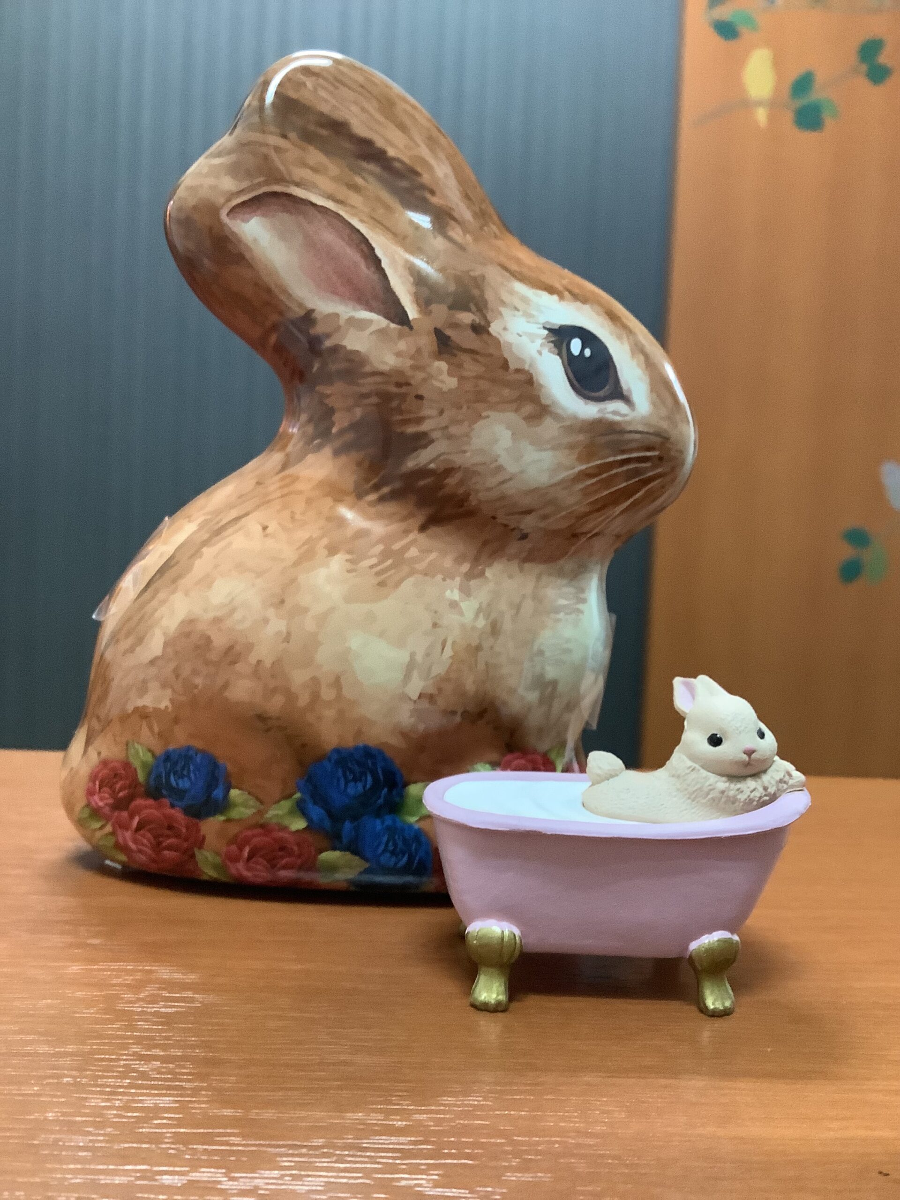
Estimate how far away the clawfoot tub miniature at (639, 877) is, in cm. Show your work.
Endpoints: (423, 796), (811, 803)
Actual size ≈ 5.4 cm
Apparent size = sqrt((811 - 423)^2 + (803 - 796)^2) = 388 px
Focal length ≈ 1080 px
Depth = focal length * actual size / apparent size = 1080 * 5.4 / 388 = 15.0 cm
